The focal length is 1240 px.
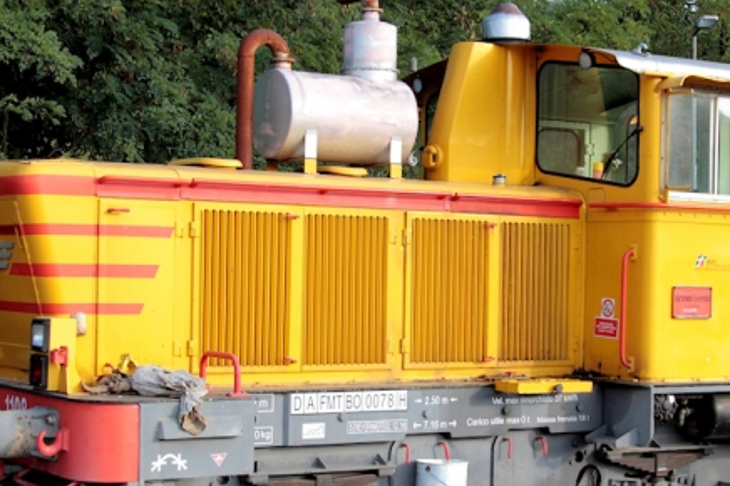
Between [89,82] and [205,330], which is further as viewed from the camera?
[89,82]

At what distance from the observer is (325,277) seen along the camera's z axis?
717 cm

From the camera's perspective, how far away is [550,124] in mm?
8207

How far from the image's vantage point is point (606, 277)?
7869 mm

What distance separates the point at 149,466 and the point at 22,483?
2.65ft

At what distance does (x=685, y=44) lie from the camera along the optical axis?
16.7 meters

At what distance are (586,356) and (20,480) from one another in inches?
142

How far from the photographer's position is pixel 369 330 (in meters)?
7.32

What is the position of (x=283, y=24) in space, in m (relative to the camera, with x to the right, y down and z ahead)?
(-0.73, -1.97, 11.22)

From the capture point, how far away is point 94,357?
6558 mm

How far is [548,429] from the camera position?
7.67 m

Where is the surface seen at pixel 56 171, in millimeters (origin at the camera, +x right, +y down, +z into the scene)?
(-1600, -368, 6459)

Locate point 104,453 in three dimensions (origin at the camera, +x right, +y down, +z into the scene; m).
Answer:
(-1.28, 1.03, 6.11)

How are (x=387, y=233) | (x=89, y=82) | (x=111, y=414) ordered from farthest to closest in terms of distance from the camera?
(x=89, y=82) → (x=387, y=233) → (x=111, y=414)

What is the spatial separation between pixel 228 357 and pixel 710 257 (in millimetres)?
3233

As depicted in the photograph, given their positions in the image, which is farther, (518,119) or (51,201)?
(518,119)

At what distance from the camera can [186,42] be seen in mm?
11092

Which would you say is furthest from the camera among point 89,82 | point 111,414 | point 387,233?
point 89,82

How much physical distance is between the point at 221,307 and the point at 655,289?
2.69 meters

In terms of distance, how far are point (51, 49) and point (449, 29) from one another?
187 inches

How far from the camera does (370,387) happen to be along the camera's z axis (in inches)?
278

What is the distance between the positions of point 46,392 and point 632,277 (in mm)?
3606
